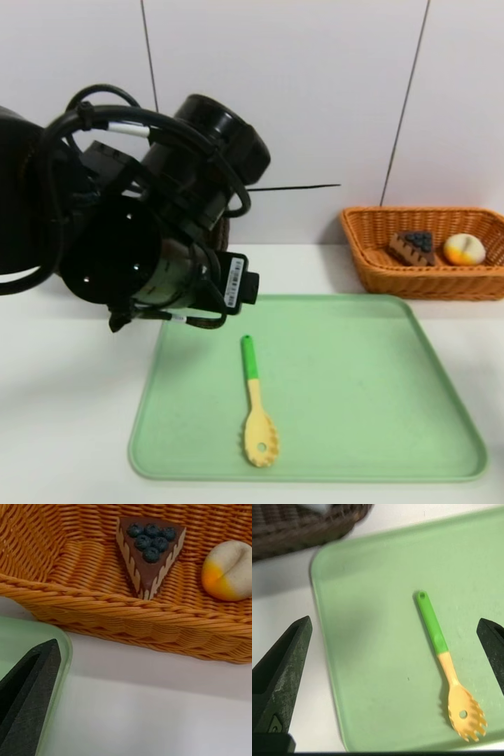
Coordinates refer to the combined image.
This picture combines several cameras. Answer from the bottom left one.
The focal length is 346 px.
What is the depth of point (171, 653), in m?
0.342
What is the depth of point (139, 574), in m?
0.324
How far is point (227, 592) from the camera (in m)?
0.355
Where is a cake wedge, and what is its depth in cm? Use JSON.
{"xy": [150, 551], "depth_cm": 32.7}
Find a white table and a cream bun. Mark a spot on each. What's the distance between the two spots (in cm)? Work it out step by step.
White table: pixel (190, 747), depth ≈ 28.9 cm
Cream bun: pixel (231, 570), depth ≈ 35.3 cm
Gap in the image plane ≈ 17.3 cm
Depth gap = 35.3 - 28.9 = 6.4 cm
Straight-line distance = √(gap in the image plane² + depth gap²) = √(17.3² + 6.4²) = 18.4 cm
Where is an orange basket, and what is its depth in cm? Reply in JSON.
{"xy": [158, 620], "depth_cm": 25.4}
